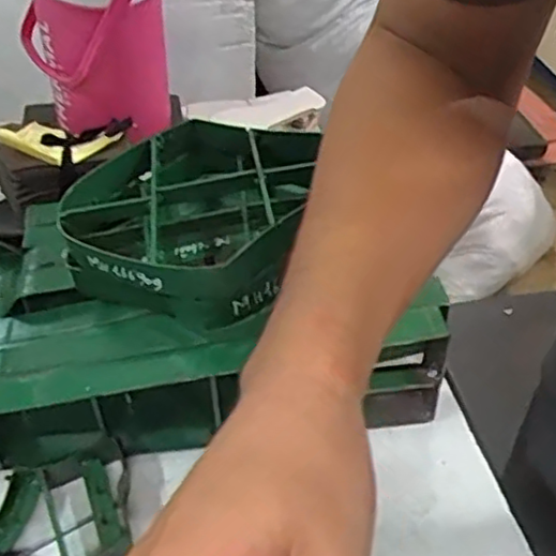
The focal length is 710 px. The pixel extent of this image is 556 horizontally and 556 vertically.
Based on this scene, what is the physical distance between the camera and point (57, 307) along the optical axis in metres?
0.630

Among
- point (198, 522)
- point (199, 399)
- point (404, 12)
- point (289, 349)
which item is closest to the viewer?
point (198, 522)

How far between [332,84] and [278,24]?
0.640ft

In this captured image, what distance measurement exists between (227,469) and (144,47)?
63.8 centimetres

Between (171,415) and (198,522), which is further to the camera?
(171,415)

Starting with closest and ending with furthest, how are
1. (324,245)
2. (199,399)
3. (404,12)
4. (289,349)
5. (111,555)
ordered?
(289,349)
(324,245)
(404,12)
(111,555)
(199,399)

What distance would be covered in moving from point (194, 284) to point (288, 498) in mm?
315

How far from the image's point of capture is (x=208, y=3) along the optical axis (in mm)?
1029

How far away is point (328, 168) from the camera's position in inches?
14.29

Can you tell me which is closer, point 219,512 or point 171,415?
point 219,512

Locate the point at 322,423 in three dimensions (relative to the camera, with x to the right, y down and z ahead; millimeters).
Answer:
(16, 51, 250)

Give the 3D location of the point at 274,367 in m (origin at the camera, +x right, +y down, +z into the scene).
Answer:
(-0.001, 0.034, 0.272)

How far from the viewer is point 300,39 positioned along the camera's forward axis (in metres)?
1.355

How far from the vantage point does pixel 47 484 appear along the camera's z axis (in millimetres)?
545

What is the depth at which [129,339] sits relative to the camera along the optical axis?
577 mm

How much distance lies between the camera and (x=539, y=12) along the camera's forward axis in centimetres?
37.8

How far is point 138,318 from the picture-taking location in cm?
60.5

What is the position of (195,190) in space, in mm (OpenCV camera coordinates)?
(-70, -74, 599)

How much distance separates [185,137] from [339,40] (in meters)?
0.833

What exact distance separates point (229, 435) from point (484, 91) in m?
0.244

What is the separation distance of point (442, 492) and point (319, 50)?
40.63 inches

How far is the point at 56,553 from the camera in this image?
511mm

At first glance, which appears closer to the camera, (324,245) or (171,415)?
(324,245)
